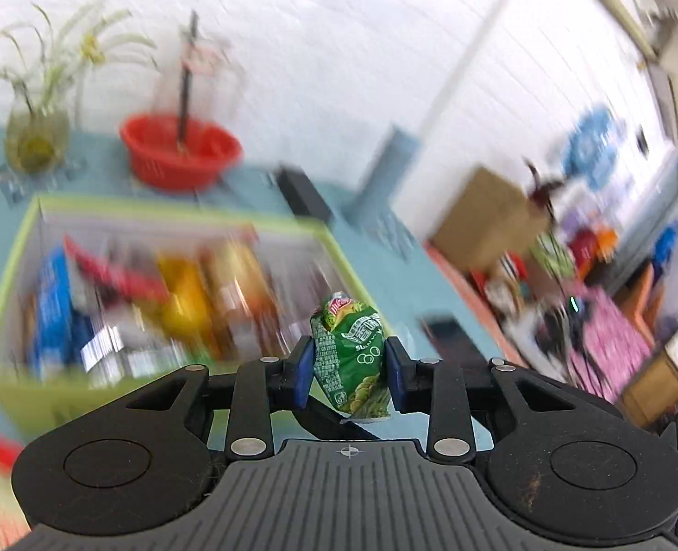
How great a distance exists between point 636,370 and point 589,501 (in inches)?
68.23

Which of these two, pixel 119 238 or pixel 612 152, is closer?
pixel 119 238

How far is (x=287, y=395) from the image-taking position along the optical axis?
0.098 metres

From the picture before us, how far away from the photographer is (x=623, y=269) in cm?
218.4

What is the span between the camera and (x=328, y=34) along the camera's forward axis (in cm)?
48.4

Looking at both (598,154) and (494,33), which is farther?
(598,154)

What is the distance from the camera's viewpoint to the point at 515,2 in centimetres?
50.1

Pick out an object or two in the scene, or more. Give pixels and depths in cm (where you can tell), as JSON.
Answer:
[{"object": "red bowl", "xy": [180, 151]}, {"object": "green-rimmed box", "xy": [333, 249], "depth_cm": 33.0}, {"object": "cardboard box", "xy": [491, 216], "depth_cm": 78.6}, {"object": "green pea snack packet", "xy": [352, 364], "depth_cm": 13.2}, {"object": "black block", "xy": [303, 193], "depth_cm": 54.2}]

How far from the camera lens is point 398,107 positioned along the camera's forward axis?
2.075ft

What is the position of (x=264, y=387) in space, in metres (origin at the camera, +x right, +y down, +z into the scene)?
(-0.020, 0.030, 0.087)

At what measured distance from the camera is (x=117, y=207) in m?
0.236

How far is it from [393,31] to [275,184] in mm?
362

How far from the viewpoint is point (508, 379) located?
0.085 m

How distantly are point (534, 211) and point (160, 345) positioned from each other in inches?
33.35

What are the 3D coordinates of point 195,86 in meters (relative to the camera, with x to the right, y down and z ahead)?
(-0.206, -0.265, 0.407)

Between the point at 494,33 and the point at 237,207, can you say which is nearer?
the point at 237,207

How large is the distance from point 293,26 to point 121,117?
1.061 ft

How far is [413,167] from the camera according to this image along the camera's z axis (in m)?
0.759
